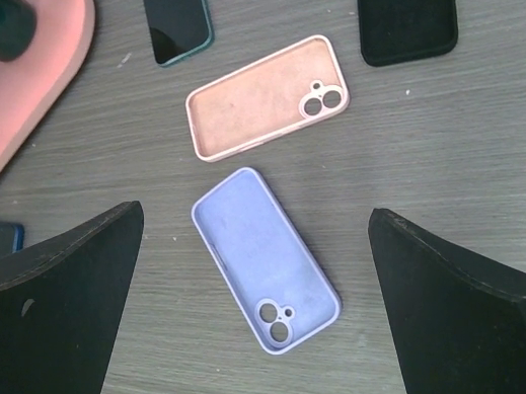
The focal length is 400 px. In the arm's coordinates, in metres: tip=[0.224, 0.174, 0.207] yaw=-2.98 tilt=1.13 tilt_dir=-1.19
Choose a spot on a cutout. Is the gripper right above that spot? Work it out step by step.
Cutout: at (278, 329)
Going straight down, the gripper lands at: (357, 240)
Error right in the picture ≈ -0.069 m
Error up in the picture ≈ -0.073 m
Picture right, in the arm's axes = (cos(yaw), sin(yaw)) = (cos(-2.98), sin(-2.98)) = (-0.987, -0.161)
Picture up, in the arm's axes = (-sin(yaw), cos(yaw)) = (0.161, -0.987)
Move = error right × picture right + error up × picture up = -0.069 × (-0.987, -0.161) + (-0.073) × (0.161, -0.987) = (0.056, 0.083) m
Goal = tip + move = (0.224, 0.174) + (0.056, 0.083) = (0.280, 0.257) m
Length of the move = √(0.056² + 0.083²) = 0.100 m
Lined up (within 0.02 m)? 0.100 ≥ 0.02, so no
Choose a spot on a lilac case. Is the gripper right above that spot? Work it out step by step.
Lilac case: at (283, 293)
Going straight down, the gripper lands at: (357, 240)
Error right in the picture ≈ -0.063 m
Error up in the picture ≈ -0.042 m
Picture right, in the arm's axes = (cos(yaw), sin(yaw)) = (cos(-2.98), sin(-2.98)) = (-0.987, -0.161)
Picture up, in the arm's axes = (-sin(yaw), cos(yaw)) = (0.161, -0.987)
Move = error right × picture right + error up × picture up = -0.063 × (-0.987, -0.161) + (-0.042) × (0.161, -0.987) = (0.055, 0.052) m
Goal = tip + move = (0.224, 0.174) + (0.055, 0.052) = (0.279, 0.226) m
Length of the move = √(0.055² + 0.052²) = 0.076 m
Lined up (within 0.02 m)? 0.076 ≥ 0.02, so no
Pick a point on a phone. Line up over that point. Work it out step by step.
Phone: at (181, 32)
Going straight down, the gripper lands at: (357, 240)
Error right in the picture ≈ -0.169 m
Error up in the picture ≈ 0.217 m
Picture right, in the arm's axes = (cos(yaw), sin(yaw)) = (cos(-2.98), sin(-2.98)) = (-0.987, -0.161)
Picture up, in the arm's axes = (-sin(yaw), cos(yaw)) = (0.161, -0.987)
Move = error right × picture right + error up × picture up = -0.169 × (-0.987, -0.161) + 0.217 × (0.161, -0.987) = (0.202, -0.187) m
Goal = tip + move = (0.224, 0.174) + (0.202, -0.187) = (0.426, -0.013) m
Length of the move = √(0.202² + (-0.187)²) = 0.275 m
Lined up to begin with (within 0.02 m)? 0.275 ≥ 0.02, so no
